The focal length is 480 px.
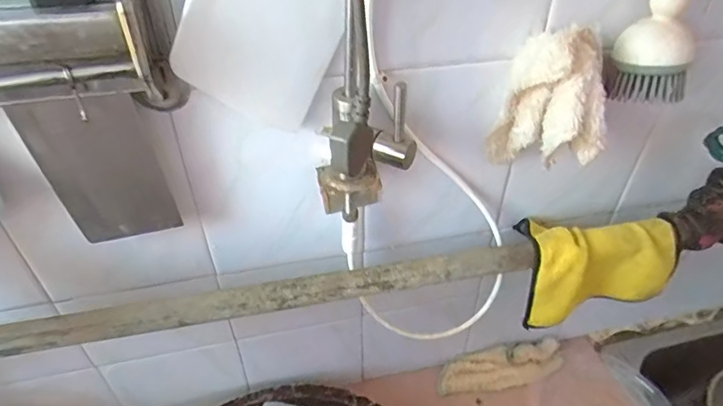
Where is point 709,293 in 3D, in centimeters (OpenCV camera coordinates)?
(57.5, 14.9, 79.7)

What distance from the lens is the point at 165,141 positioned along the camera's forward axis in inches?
14.87

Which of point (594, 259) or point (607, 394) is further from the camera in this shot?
point (607, 394)

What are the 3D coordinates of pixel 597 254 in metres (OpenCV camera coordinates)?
(0.235, 0.052, 0.481)

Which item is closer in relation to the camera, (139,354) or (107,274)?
(107,274)

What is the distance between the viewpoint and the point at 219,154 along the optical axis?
1.303ft

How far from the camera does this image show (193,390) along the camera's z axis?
599 millimetres

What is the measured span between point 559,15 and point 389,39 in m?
0.139

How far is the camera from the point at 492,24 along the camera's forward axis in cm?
38.2

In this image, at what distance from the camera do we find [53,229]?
40.9cm

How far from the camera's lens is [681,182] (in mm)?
557

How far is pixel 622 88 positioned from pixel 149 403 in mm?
614

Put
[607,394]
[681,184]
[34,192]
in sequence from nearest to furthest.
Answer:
[34,192] → [681,184] → [607,394]

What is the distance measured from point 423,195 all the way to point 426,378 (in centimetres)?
32.6

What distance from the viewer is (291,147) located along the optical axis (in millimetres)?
399

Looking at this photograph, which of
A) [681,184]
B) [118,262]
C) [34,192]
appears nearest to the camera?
[34,192]

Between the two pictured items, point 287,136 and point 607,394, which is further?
point 607,394

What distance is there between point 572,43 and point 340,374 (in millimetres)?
506

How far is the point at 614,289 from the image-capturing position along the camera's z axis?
51.5 cm

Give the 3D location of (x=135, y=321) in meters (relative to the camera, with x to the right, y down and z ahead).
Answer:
(-0.193, 0.101, 0.411)

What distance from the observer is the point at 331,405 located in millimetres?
590

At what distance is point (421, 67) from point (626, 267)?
30.9 cm

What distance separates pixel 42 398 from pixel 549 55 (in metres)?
0.613
